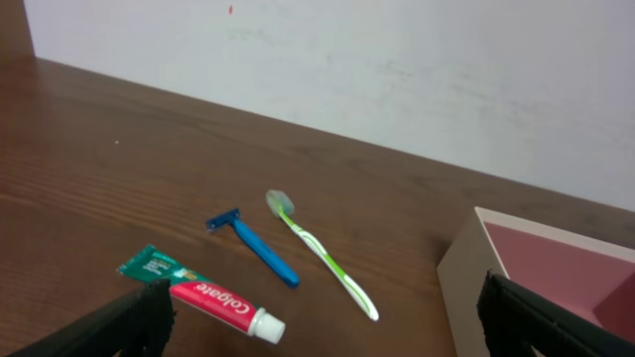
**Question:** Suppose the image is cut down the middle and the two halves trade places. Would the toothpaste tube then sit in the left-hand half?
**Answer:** no

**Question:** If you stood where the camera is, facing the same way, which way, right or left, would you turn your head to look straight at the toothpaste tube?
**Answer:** left

